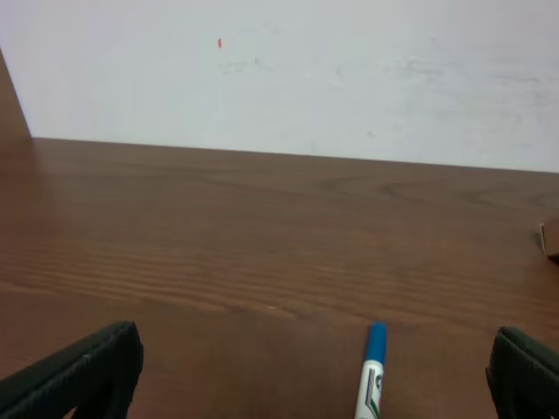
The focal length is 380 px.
From the camera's view, the blue cap at column 376, row 331 is located, with respect to the hand, on the right.
From the blue cap at column 376, row 331, the spot where the blue marker at column 372, row 380 is lies, in the camera's frame, 1 centimeter left, 2 centimeters down and 5 centimeters back.
